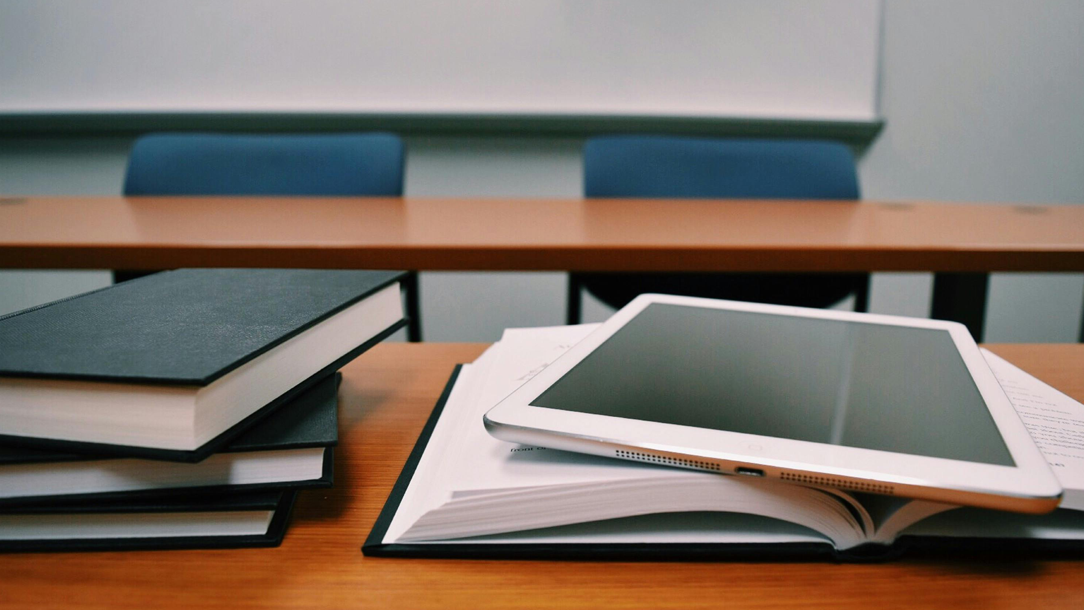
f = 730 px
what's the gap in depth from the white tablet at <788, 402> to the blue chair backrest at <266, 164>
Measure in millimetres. 796 mm
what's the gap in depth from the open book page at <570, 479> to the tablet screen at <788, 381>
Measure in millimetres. 45 mm
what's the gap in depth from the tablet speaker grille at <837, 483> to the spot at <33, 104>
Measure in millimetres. 1215 mm
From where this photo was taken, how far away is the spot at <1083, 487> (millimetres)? 219 mm
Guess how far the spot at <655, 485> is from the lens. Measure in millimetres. 221 mm
